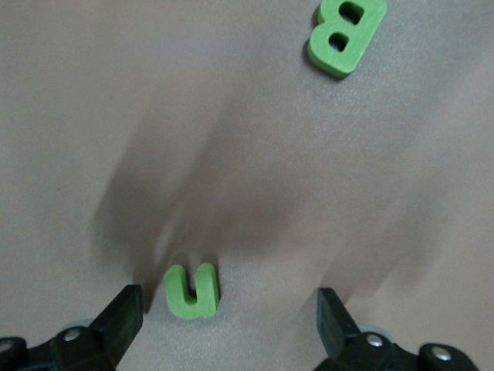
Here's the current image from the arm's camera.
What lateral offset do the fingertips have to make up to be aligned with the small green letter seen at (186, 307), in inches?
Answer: 0.7 left
